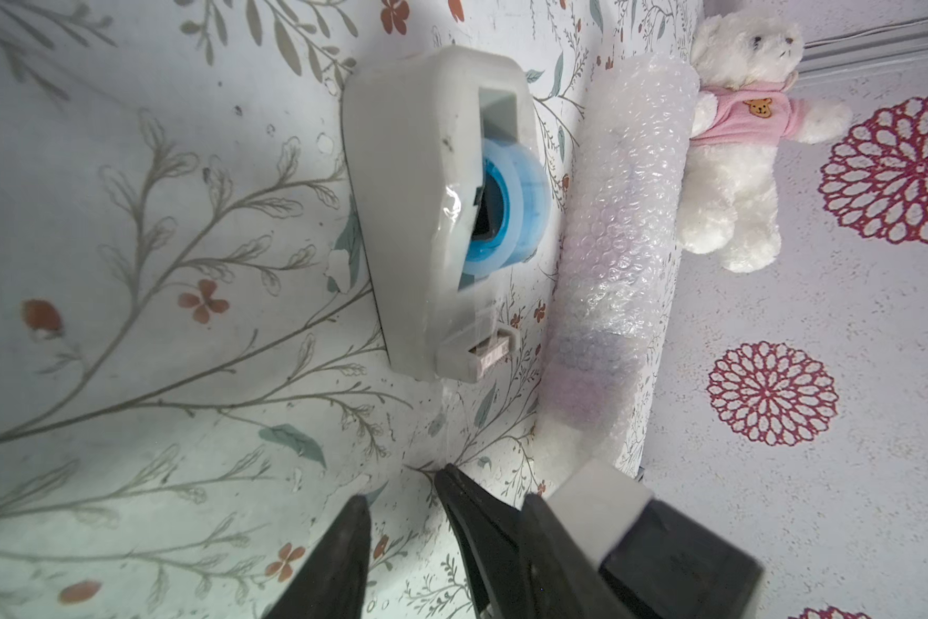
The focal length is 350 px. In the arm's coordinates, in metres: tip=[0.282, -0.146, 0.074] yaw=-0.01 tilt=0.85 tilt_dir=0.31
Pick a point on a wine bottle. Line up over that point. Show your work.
Wine bottle: at (587, 361)
Going straight down, the gripper lands at: (334, 428)
Gap right in the picture ≈ 0.181 m
Gap up in the picture ≈ -0.018 m (measured in the arm's xy plane; from this camera angle, the point appears above the landing spot)
Picture right, in the arm's axes = (cos(yaw), sin(yaw)) = (cos(-0.01), sin(-0.01)) = (1.000, -0.010)
Picture up, in the arm's axes = (-sin(yaw), cos(yaw)) = (0.010, 1.000)
Move = gap right × picture right + gap up × picture up = 0.181 × (1.000, -0.010) + (-0.018) × (0.010, 1.000) = (0.181, -0.020) m
Goal = tip + move = (0.282, -0.146) + (0.181, -0.020) = (0.463, -0.166) m
Length of the move = √(0.181² + (-0.020)²) = 0.182 m
Already lined up (within 0.02 m)? 0.182 ≥ 0.02, so no
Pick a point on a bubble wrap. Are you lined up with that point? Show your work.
Bubble wrap: at (621, 207)
Going straight down, the gripper lands at: (334, 428)
Gap right in the picture ≈ 0.201 m
Gap up in the picture ≈ 0.081 m
Picture right, in the arm's axes = (cos(yaw), sin(yaw)) = (cos(-0.01), sin(-0.01)) = (1.000, -0.010)
Picture up, in the arm's axes = (-sin(yaw), cos(yaw)) = (0.010, 1.000)
Move = gap right × picture right + gap up × picture up = 0.201 × (1.000, -0.010) + 0.081 × (0.010, 1.000) = (0.202, 0.079) m
Goal = tip + move = (0.282, -0.146) + (0.202, 0.079) = (0.484, -0.067) m
Length of the move = √(0.202² + 0.079²) = 0.217 m
Lined up (within 0.02 m)? 0.217 ≥ 0.02, so no
